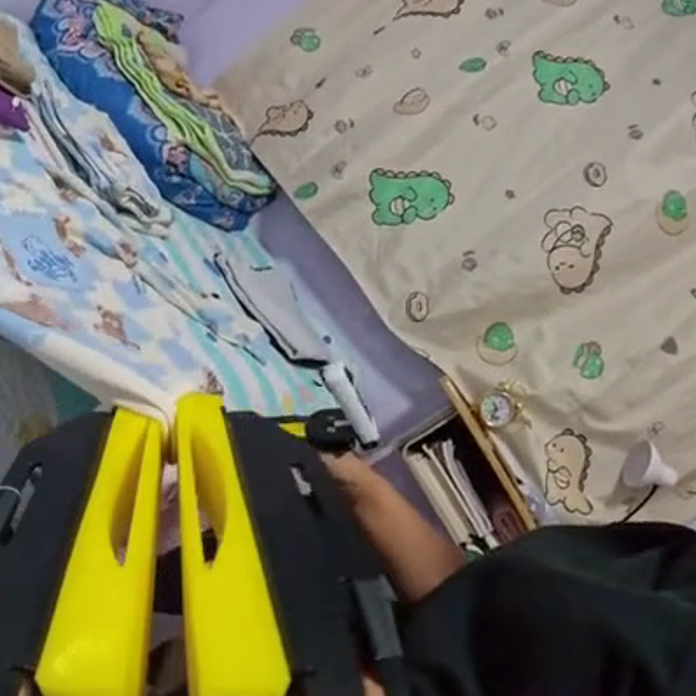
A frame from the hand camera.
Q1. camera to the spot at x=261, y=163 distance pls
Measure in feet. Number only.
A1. 6

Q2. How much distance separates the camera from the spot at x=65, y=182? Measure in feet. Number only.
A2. 3

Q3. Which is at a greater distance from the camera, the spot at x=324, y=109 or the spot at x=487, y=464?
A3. spot at x=324, y=109

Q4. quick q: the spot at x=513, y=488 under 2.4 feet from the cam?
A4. no

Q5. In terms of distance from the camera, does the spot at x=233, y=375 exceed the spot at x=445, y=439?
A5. no

